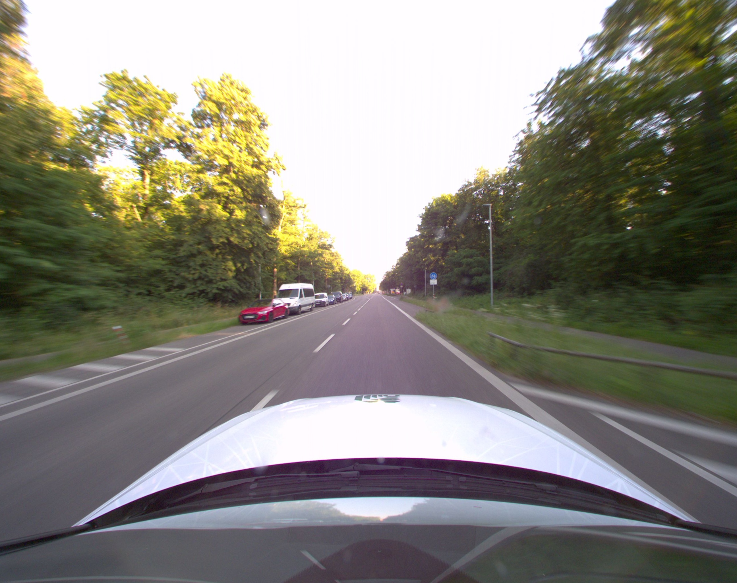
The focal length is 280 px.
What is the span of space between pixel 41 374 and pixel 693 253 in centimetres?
1998

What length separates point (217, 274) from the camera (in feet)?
72.3

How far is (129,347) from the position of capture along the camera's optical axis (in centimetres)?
920

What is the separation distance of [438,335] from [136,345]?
10.2m

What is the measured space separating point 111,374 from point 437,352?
707cm

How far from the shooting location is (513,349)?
5.65 m

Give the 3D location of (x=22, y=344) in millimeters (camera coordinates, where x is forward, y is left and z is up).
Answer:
(9284, 11810, -1818)

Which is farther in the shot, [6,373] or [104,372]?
[6,373]

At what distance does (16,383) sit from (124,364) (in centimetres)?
160

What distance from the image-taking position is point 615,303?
11676 millimetres

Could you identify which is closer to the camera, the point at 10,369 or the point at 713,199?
the point at 10,369

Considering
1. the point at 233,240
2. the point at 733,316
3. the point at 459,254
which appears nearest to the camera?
the point at 733,316

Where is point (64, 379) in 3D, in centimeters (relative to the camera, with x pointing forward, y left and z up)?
(565, 634, -180)

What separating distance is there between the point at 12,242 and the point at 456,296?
33.9 metres

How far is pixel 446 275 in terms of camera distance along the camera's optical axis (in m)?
38.3

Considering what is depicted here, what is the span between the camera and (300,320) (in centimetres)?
1542

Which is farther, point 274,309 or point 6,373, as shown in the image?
point 274,309

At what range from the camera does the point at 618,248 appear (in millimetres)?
11344

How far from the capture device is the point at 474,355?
638cm

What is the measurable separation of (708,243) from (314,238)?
55753 mm

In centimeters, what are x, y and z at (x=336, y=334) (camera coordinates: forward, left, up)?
(953, 128, -154)

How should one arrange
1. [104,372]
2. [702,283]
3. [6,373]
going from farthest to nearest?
1. [702,283]
2. [6,373]
3. [104,372]

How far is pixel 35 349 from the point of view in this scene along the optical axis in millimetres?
9364
